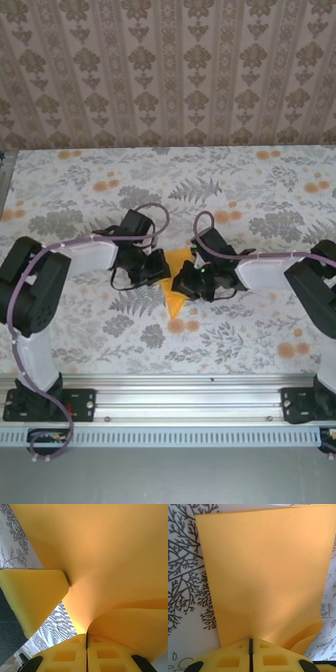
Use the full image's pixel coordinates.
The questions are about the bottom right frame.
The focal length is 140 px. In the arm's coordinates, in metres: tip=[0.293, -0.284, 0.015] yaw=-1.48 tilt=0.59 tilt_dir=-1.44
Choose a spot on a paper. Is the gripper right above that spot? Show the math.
Paper: at (268, 574)
Spot straight below the gripper: (249, 643)
Gap right in the image: about 0.011 m
Gap up in the image: about 0.047 m
Image right, in the arm's axes = (cos(yaw), sin(yaw)) = (cos(-1.48), sin(-1.48)) = (0.091, -0.996)
Image up, in the arm's axes = (-sin(yaw), cos(yaw)) = (0.996, 0.091)
Move = gap right * image right + gap up * image up = 0.011 * (0.091, -0.996) + 0.047 * (0.996, 0.091) = (0.048, -0.007) m
Target = tip + move = (0.293, -0.284) + (0.048, -0.007) = (0.341, -0.291) m
Length of the move = sqrt(0.048^2 + (-0.007)^2) = 0.049 m
Lined up (within 0.02 m)? 0.049 >= 0.02, so no
